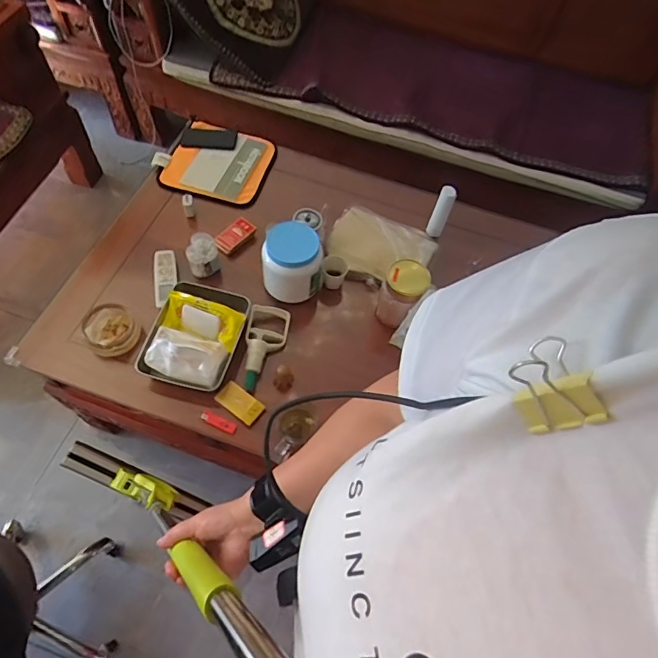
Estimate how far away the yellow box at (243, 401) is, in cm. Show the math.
Edge pixels: (221, 389), (258, 419)
True span across the line of sight: about 10.4 cm
Span in pixels = sqrt((258 - 221)^2 + (419 - 389)^2) = 48 px
Focal length: about 460 px
Depth = focal length * true span / span in pixels = 460 * 10.4 / 48 = 99.7 cm
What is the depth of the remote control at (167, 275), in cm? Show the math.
Edge pixels: (160, 250), (162, 307)
True span across the line of sight: about 14.1 cm
Span in pixels = sqrt((162 - 160)^2 + (307 - 250)^2) = 57 px
Depth = focal length * true span / span in pixels = 460 * 14.1 / 57 = 113.8 cm
